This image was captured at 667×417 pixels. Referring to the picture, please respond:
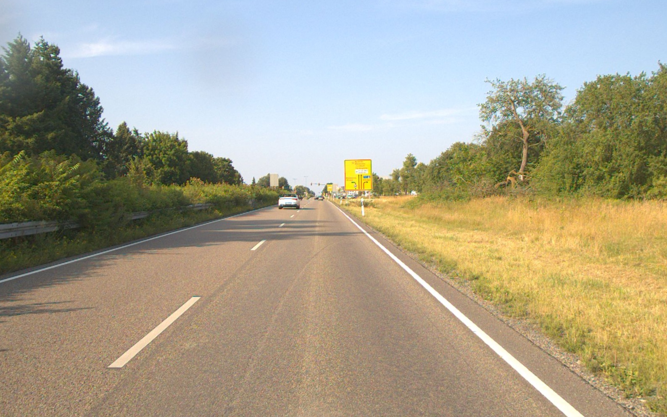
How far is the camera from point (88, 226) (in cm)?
1861

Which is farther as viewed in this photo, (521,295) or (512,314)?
(521,295)

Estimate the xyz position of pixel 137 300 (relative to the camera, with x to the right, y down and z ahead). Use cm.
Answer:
(-276, 123, 957)

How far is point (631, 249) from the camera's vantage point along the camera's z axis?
1648 cm

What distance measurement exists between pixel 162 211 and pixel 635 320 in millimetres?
22937

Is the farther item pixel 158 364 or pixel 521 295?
pixel 521 295

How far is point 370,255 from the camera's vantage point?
16.8 m

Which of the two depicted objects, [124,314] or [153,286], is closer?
[124,314]

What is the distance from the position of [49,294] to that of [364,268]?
6182 mm

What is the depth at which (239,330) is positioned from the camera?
7534 millimetres

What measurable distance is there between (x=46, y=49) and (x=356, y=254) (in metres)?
67.8

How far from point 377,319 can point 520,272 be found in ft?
18.3

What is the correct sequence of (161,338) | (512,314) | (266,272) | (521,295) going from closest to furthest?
1. (161,338)
2. (512,314)
3. (521,295)
4. (266,272)

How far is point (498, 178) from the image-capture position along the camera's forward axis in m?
62.0

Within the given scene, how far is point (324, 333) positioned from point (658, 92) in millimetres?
40320

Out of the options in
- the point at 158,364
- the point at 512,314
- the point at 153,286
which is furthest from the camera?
the point at 153,286

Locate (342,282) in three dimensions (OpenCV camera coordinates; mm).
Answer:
(153, 1214, 11723)

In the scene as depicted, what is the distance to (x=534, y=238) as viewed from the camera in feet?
68.6

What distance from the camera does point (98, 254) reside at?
650 inches

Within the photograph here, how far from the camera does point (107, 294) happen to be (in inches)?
401

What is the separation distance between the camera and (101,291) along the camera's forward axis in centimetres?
1044

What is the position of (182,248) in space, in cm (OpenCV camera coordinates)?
(-404, 102, 1821)

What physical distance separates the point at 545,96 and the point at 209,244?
45856mm
